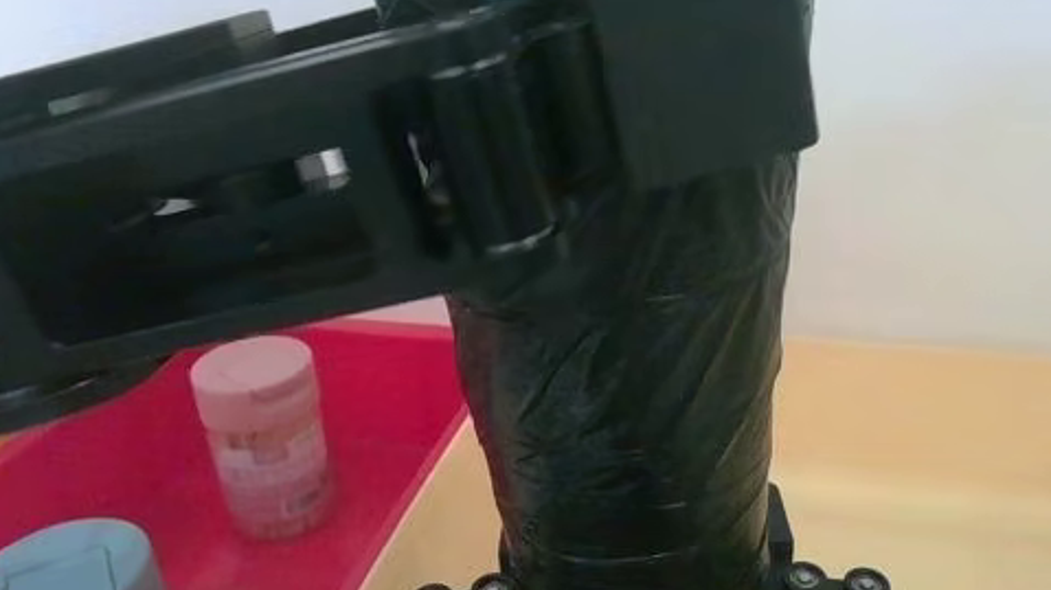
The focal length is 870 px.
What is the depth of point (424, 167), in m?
0.068
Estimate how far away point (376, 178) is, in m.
0.066
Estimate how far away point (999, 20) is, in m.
0.375
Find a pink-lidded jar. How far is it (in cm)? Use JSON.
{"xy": [264, 435], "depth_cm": 35.9}
